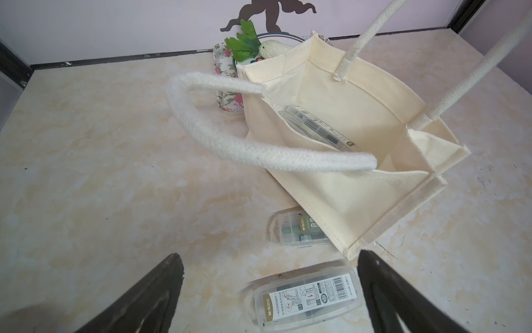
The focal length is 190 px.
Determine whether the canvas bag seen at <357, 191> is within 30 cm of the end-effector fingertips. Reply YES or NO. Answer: YES
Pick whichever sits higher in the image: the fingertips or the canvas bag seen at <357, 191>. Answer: the canvas bag seen at <357, 191>
